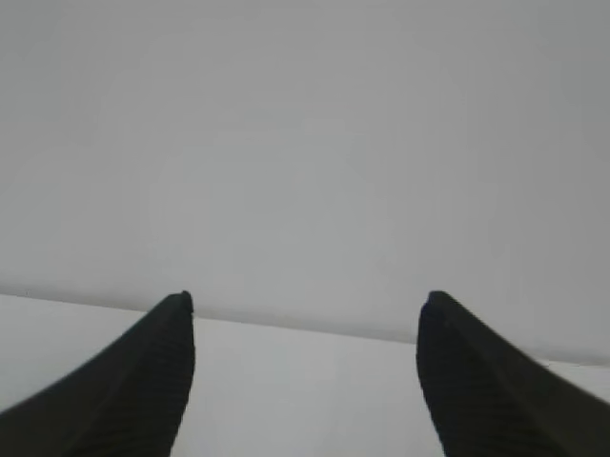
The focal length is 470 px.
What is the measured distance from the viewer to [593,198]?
397 millimetres

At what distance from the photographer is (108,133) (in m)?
0.46

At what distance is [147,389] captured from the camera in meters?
0.09

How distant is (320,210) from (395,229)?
73 mm

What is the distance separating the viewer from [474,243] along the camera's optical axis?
436 mm

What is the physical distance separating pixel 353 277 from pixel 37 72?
36.6 centimetres

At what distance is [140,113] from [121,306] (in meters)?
0.24

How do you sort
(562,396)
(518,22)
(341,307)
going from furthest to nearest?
1. (341,307)
2. (518,22)
3. (562,396)

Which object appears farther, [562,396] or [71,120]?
[71,120]

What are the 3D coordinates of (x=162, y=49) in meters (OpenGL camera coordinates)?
(-0.129, 0.144, -0.419)

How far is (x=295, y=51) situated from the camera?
1.302 ft

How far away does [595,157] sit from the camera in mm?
383

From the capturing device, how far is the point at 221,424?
39.9 centimetres

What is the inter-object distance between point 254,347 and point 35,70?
34.3cm

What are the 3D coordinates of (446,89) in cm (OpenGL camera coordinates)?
(11.4, 10.0, -38.5)

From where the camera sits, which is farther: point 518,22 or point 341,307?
point 341,307

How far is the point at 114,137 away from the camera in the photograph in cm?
46.5

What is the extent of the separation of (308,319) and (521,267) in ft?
0.72

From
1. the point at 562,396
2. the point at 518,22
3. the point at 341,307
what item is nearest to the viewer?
the point at 562,396

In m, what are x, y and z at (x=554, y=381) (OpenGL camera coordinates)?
(0.040, -0.028, -0.077)

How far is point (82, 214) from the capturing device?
51.3 centimetres

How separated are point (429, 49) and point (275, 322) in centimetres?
32.0

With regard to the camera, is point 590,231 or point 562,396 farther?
point 590,231
